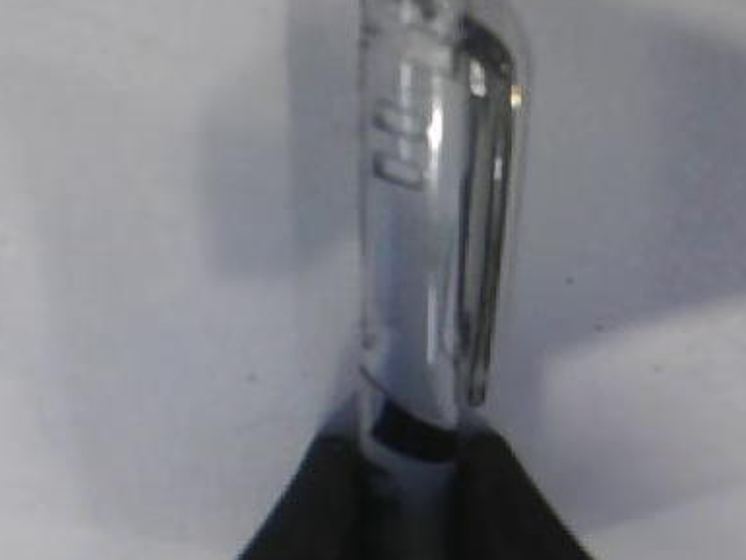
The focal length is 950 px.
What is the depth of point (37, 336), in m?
0.11
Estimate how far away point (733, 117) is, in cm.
10.0
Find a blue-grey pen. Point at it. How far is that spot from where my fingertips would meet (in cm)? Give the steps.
Where the fingertips would meet: at (402, 465), depth ~ 12.1 cm
Blue-grey pen: at (438, 93), depth ~ 9.3 cm
Ahead = object depth - fingertip depth = 9.3 - 12.1 = -2.8 cm
Right of the fingertips ~ 0.4 cm
Down from the fingertips ~ -4.2 cm
Total distance = sqrt(ahead**2 + right**2 + down**2) = sqrt((-2.8)**2 + 0.4**2 + (-4.2)**2) = 5.1 cm
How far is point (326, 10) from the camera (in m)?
0.10
